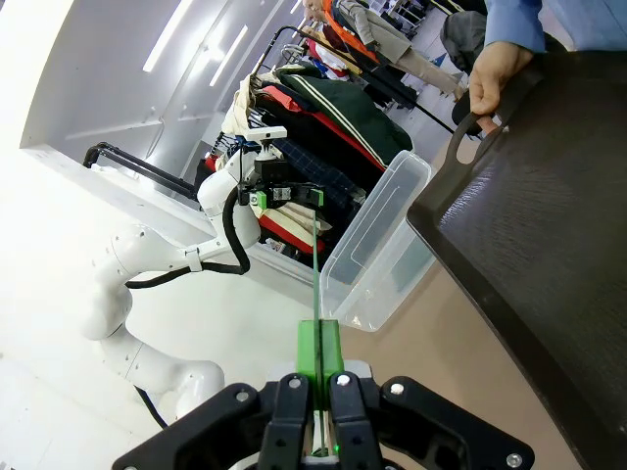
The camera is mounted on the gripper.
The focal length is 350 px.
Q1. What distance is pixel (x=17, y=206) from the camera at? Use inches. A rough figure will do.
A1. 63

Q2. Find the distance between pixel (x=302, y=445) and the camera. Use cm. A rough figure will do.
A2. 9

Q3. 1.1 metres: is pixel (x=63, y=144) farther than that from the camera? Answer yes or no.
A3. Yes.

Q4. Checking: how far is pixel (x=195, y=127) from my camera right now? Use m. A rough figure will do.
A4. 5.24

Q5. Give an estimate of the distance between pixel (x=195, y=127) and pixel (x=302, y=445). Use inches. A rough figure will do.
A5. 229

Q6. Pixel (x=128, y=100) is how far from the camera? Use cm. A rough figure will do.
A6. 269

